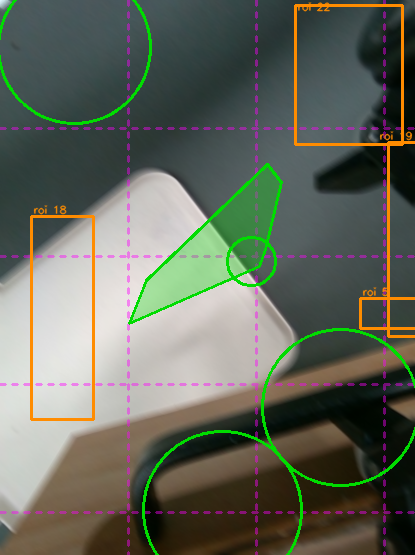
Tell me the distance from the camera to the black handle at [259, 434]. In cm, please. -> ~11.5 cm
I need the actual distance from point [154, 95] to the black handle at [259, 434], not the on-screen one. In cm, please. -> ~34.9 cm
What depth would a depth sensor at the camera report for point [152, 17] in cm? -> ~34.6 cm
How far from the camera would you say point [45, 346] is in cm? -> ~36.3 cm
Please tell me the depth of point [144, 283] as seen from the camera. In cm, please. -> ~36.8 cm
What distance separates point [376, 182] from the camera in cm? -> ~12.0 cm
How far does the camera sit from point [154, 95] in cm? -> ~35.3 cm
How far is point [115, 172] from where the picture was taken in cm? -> ~35.6 cm
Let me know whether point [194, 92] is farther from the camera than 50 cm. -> no
